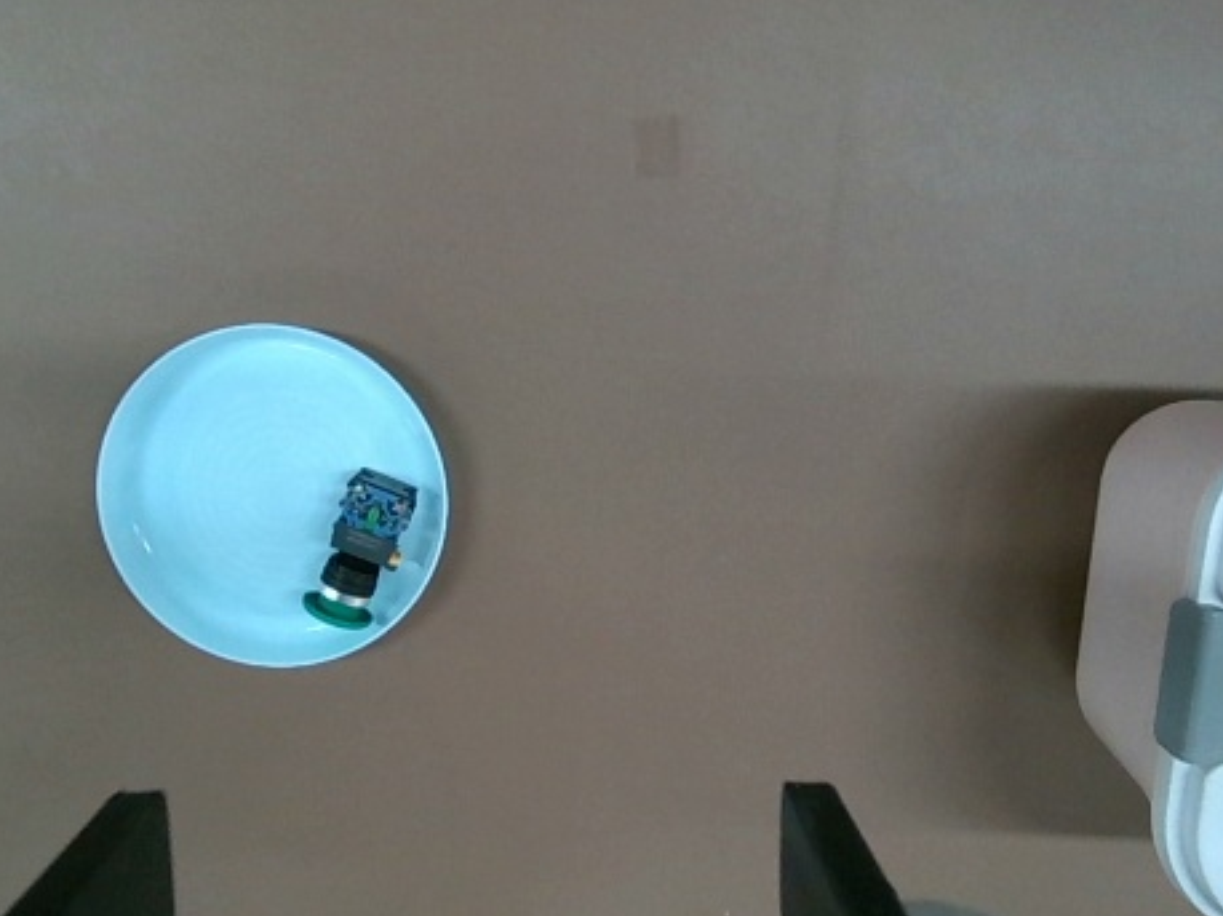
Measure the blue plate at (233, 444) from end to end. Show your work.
True size ~ 18.3 cm
Endpoints: (97, 496), (447, 496)
Size in the image = 447 - 97 = 350 px
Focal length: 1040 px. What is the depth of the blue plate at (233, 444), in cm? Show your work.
Distance from the camera = focal length * true size / size in the image = 1040 * 18.3 / 350 = 54.4 cm
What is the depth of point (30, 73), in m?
0.521
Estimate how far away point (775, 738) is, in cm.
57.0
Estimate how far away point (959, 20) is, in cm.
50.7
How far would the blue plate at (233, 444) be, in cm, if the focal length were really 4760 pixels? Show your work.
Distance from the camera = focal length * true size / size in the image = 4760 * 18.3 / 350 = 248.9 cm
